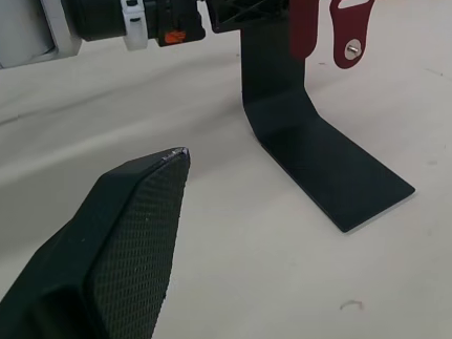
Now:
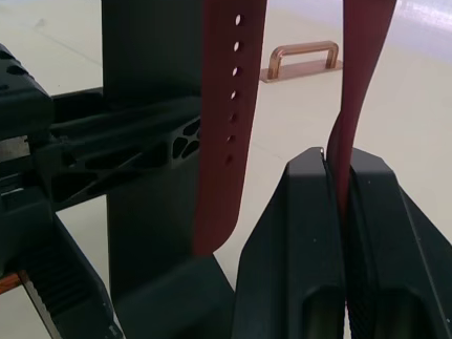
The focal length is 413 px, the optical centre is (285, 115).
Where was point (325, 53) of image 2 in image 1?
out of view
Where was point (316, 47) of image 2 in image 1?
out of view
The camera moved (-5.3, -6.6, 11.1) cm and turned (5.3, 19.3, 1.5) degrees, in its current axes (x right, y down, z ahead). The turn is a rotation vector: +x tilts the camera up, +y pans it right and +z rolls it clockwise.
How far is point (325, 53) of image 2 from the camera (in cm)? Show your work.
Match in image 1: out of view, so can't triangulate
Depth by eye ≈ 56.0 cm
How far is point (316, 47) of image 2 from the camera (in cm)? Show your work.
Match in image 1: out of view, so can't triangulate
Depth by eye ≈ 48.1 cm
